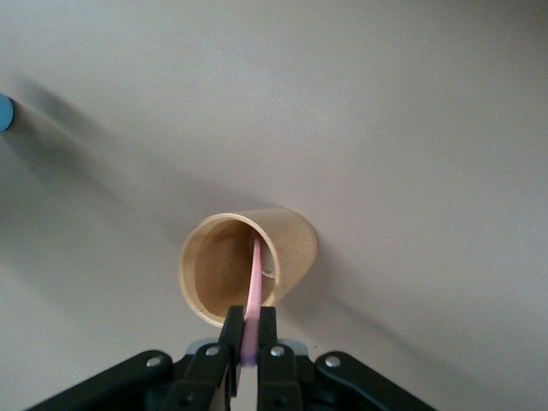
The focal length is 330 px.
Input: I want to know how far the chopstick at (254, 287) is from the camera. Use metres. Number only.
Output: 0.199
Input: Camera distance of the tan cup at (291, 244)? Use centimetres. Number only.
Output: 28.3
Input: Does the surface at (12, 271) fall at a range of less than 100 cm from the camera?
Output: Yes.
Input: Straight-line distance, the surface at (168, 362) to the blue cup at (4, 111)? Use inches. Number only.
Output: 20.5
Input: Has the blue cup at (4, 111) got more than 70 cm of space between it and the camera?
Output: No.
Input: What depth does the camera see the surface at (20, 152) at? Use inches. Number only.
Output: 18.5
